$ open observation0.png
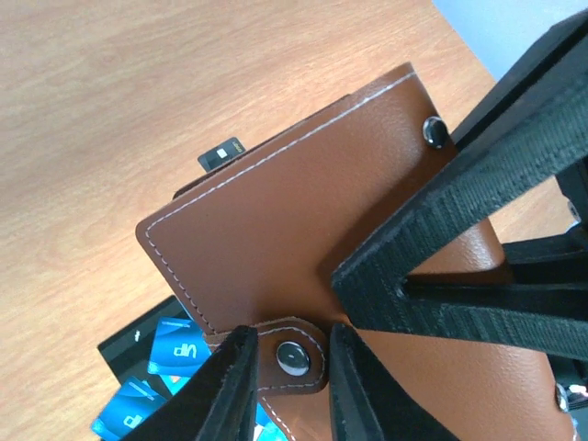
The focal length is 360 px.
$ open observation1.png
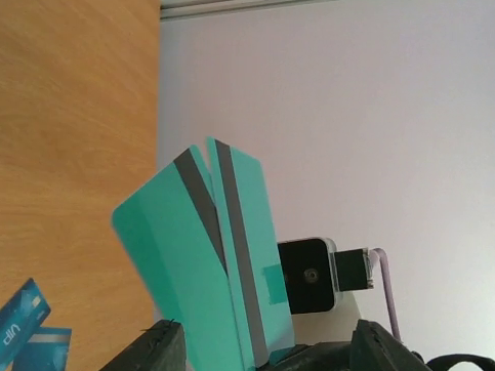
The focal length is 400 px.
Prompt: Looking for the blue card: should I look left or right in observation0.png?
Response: left

